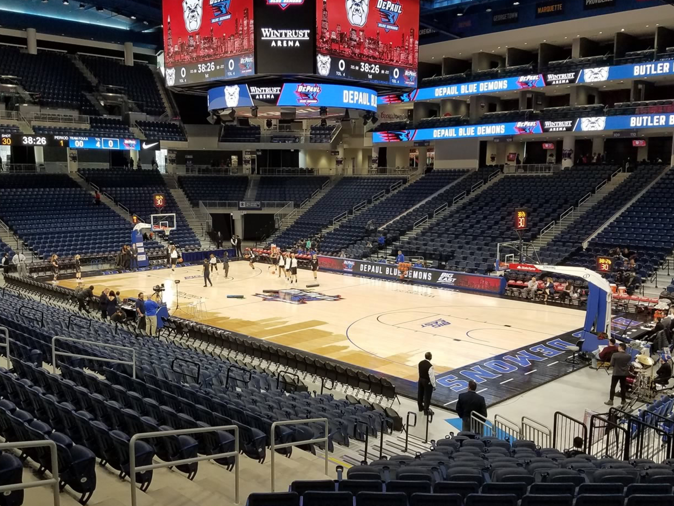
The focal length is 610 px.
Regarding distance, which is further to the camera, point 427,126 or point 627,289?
point 427,126

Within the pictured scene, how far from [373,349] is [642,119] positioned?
2155 centimetres

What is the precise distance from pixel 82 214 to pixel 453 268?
22460mm

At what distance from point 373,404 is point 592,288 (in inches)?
305

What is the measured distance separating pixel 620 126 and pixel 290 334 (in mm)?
22089

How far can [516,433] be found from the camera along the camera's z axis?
490 inches

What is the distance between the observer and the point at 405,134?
1651 inches

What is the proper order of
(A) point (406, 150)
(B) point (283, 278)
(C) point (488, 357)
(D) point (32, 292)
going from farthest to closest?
(A) point (406, 150)
(B) point (283, 278)
(D) point (32, 292)
(C) point (488, 357)

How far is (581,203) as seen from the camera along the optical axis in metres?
33.1

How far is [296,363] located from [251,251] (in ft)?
67.3

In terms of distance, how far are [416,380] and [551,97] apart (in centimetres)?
3190

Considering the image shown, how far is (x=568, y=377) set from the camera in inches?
622

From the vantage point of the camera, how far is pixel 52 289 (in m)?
24.9

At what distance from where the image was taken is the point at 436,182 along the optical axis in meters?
42.0

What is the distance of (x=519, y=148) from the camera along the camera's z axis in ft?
143

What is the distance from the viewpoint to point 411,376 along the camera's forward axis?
15583 millimetres

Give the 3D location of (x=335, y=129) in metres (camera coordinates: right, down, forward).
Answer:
(-0.12, -9.66, 48.06)

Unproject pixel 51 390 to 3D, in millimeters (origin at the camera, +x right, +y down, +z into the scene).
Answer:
(-4338, 2088, 9150)

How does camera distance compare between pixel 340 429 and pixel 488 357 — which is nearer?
pixel 340 429

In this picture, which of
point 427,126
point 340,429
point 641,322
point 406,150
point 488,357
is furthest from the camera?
point 406,150

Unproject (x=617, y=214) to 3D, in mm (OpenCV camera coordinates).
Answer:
(13659, -1852, 30353)

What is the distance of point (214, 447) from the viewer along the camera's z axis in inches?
305

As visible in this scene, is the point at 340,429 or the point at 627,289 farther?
the point at 627,289
